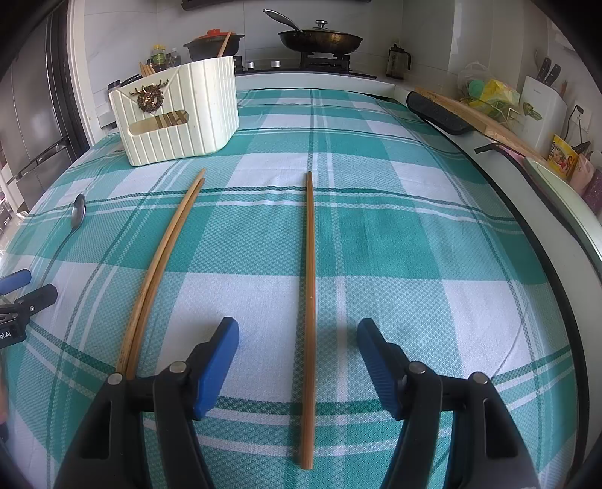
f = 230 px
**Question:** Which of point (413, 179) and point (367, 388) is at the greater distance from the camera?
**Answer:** point (413, 179)

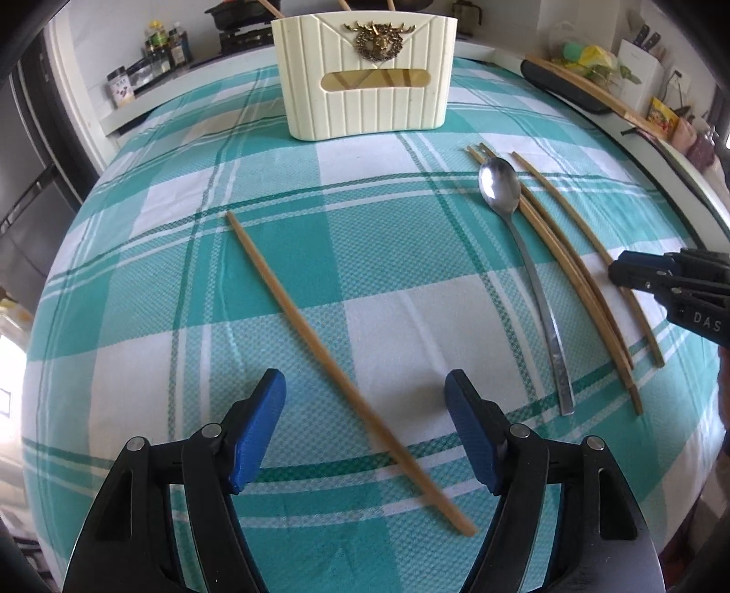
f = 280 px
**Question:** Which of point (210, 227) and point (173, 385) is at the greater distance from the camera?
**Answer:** point (210, 227)

